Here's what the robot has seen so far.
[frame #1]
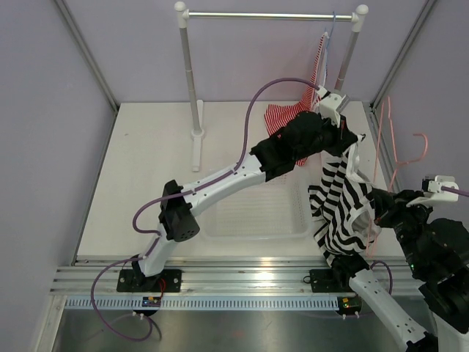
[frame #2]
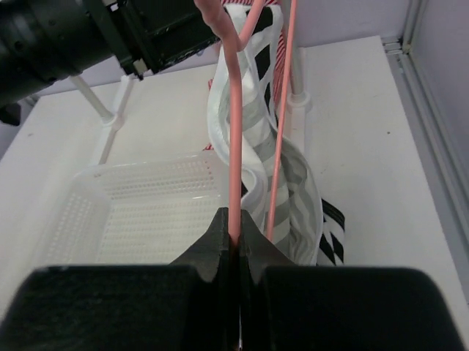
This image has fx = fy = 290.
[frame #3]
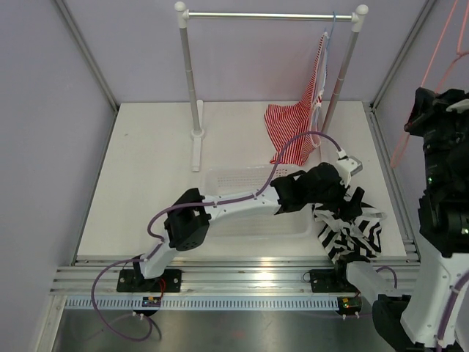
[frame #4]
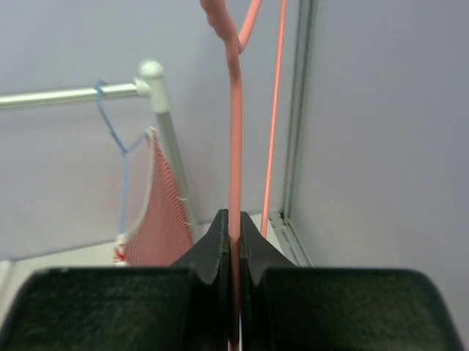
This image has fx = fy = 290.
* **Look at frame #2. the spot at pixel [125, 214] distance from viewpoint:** 62.1 centimetres
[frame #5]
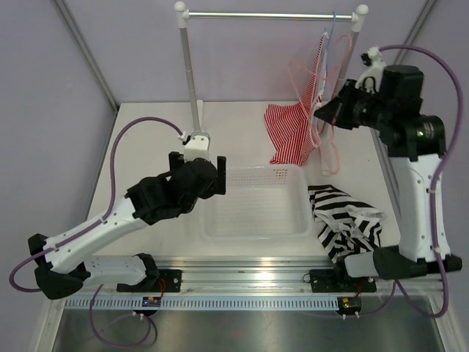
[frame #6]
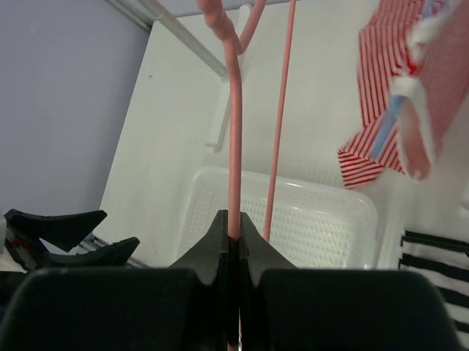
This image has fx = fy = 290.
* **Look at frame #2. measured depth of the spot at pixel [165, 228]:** 57.8 centimetres
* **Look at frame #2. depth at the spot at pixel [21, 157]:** 83.3 centimetres
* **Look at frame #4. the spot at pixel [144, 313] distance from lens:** 3.1 centimetres
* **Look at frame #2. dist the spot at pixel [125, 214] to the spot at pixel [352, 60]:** 64.9 centimetres
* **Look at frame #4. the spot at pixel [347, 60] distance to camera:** 47.8 centimetres
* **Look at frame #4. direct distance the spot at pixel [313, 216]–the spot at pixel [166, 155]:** 43.8 centimetres
